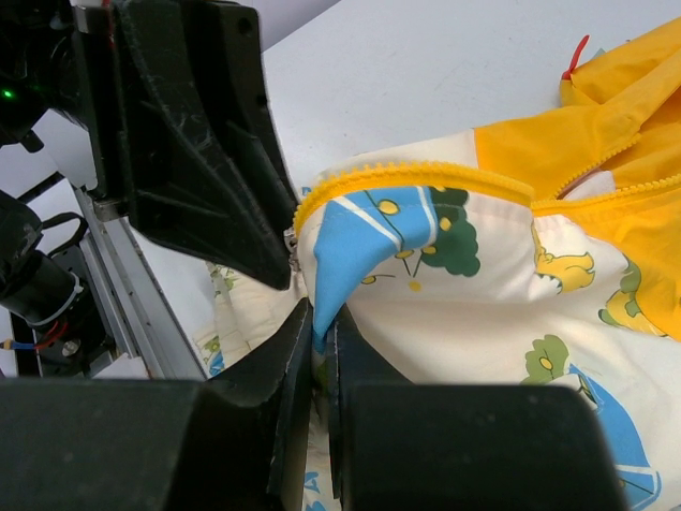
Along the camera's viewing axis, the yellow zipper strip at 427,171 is 12.0 centimeters out.
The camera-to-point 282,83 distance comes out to 63.9 centimeters.
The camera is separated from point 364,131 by 49.0 centimeters.
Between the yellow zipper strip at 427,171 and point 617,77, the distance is 34.8 centimeters.
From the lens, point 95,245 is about 52.7 centimeters away.
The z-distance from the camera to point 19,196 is 65.8 centimeters.
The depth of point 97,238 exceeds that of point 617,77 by 17.6 centimeters.
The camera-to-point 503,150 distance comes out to 33.5 centimeters.
